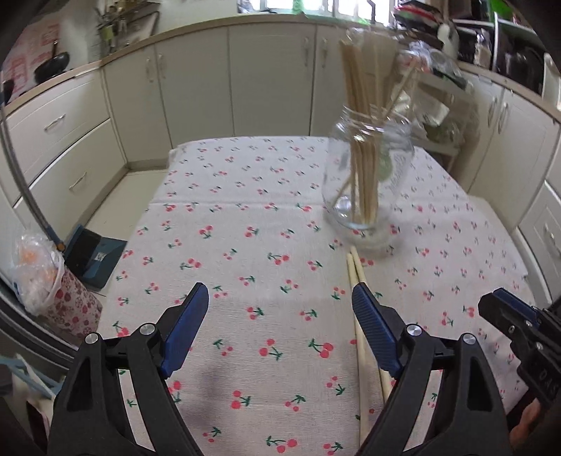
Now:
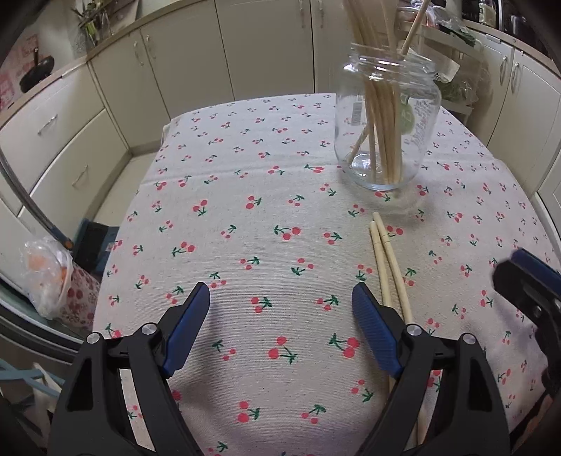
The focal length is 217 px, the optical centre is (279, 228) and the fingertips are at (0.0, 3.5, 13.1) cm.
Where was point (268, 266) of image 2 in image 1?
[262, 284]
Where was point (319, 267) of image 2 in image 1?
[303, 287]
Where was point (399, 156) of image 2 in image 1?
[376, 201]
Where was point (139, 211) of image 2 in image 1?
[149, 227]
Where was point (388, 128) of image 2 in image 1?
[367, 178]
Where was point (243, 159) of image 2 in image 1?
[244, 193]
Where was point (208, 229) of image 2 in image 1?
[212, 251]
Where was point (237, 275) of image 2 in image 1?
[236, 289]
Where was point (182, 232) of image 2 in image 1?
[189, 250]
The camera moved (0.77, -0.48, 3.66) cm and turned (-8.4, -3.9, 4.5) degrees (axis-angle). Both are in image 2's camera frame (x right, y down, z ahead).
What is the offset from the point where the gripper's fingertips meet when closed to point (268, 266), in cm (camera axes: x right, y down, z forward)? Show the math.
Same point in image 1: (262, 284)
Lens distortion: small
Without the rotation = (262, 284) rotated by (8.4, 3.9, -4.5) degrees = (280, 252)
Parallax in y = 252 - 266 = -14 px
Pixels from centre = 252 - 228 = 24 px
Depth = (focal length * move down - pixels from centre * move ahead) / parallax = (217 * (-0.48) - 24 * 3.66) / (-14) = (-104.16 - 87.84) / (-14) = -192 / (-14) = 13.7 cm
Right of the camera = (x - centre x) * depth / focal length = (268 - 279) * 13.7 / 217 = -0.7 cm
Down from the camera = (y - centre y) * depth / focal length = (266 - 228) * 13.7 / 217 = 2.4 cm
Offset = (right, down, depth) - fingertips = (-0.7, 2.4, 13.7) - (0.0, 3.5, 13.1) = (-0.7, -1.1, 0.6) cm
Between the fingers? maybe
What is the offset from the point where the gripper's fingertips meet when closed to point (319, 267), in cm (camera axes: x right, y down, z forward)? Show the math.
Same point in image 1: (303, 287)
Lens distortion: small
Without the rotation = (303, 287) rotated by (8.4, 3.9, -4.5) degrees = (320, 252)
Parallax in y = 252 - 267 = -15 px
Pixels from centre = 252 - 228 = 24 px
Depth = (focal length * move down - pixels from centre * move ahead) / parallax = (217 * (-0.48) - 24 * 3.66) / (-15) = (-104.16 - 87.84) / (-15) = -192 / (-15) = 12.8 cm
Right of the camera = (x - centre x) * depth / focal length = (319 - 279) * 12.8 / 217 = 2.4 cm
Down from the camera = (y - centre y) * depth / focal length = (267 - 228) * 12.8 / 217 = 2.3 cm
Offset = (right, down, depth) - fingertips = (2.4, 2.3, 12.8) - (0.0, 3.5, 13.1) = (2.4, -1.2, -0.3) cm
Between the fingers? maybe
